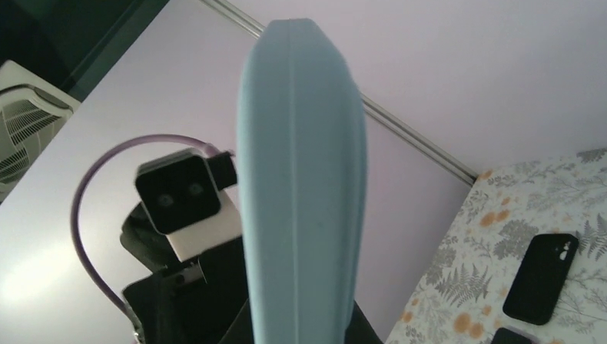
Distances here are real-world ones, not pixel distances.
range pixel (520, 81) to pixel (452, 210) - 440 mm
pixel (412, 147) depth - 917 mm
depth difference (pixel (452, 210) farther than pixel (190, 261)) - 707 mm
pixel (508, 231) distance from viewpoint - 649 mm
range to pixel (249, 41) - 890 mm
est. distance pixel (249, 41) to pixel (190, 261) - 802 mm
